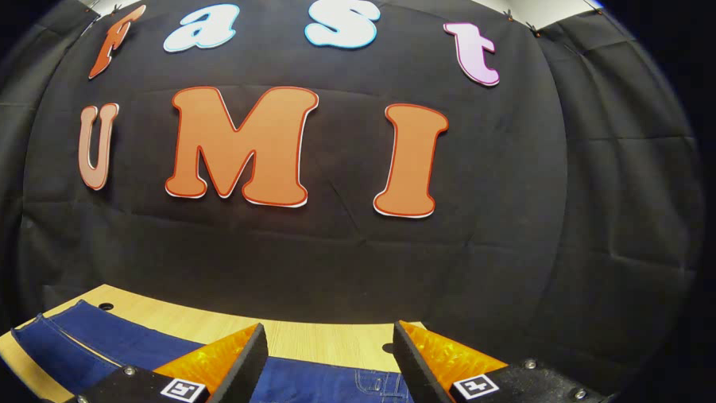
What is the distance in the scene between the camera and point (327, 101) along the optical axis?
0.499 metres

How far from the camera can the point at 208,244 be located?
478mm

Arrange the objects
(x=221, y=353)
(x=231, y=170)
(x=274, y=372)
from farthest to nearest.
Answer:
(x=231, y=170) → (x=274, y=372) → (x=221, y=353)

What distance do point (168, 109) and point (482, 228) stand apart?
0.827 metres

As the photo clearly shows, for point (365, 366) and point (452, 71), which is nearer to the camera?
point (365, 366)

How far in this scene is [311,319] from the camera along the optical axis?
22.35 inches

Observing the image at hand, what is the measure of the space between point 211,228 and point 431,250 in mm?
494

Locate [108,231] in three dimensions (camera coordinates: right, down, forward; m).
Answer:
(-0.651, 0.079, 0.421)

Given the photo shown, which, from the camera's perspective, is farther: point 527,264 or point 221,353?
point 527,264

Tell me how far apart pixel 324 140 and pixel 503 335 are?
2.435 ft

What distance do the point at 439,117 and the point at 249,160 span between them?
0.434 m

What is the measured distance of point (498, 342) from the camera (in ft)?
1.775

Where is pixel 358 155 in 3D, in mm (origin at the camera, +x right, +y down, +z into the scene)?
(2, -106, 508)

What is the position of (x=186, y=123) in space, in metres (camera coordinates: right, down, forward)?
(-0.368, -0.204, 0.443)

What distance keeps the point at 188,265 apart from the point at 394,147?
0.559 metres

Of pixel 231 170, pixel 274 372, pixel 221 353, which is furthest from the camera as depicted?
pixel 231 170

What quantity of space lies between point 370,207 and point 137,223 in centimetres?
55.9

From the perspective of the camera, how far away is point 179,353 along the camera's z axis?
0.325 m

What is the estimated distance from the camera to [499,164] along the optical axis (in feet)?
1.876

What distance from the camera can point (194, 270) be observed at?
48.8 cm

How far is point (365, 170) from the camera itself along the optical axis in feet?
1.679

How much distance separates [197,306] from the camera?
0.514 m

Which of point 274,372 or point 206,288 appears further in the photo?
point 206,288
